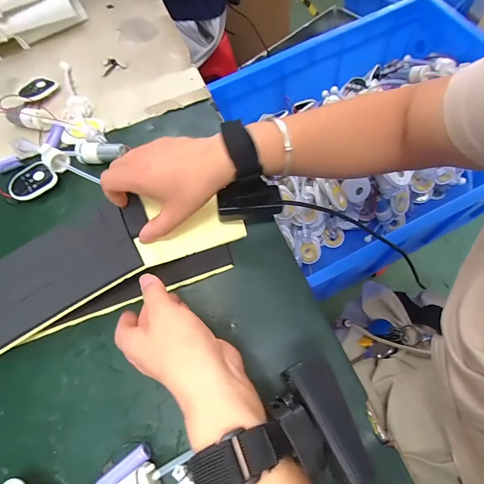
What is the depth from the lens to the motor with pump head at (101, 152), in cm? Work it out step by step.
Edge pixels: (74, 147), (127, 151)
Physical span across the line of sight ≈ 7.2 cm
Span in the image = √((127 - 74)² + (151 - 147)²) = 53 px
Focal length ≈ 290 px
Depth = focal length × physical span / span in the image = 290 × 7.2 / 53 = 39.4 cm
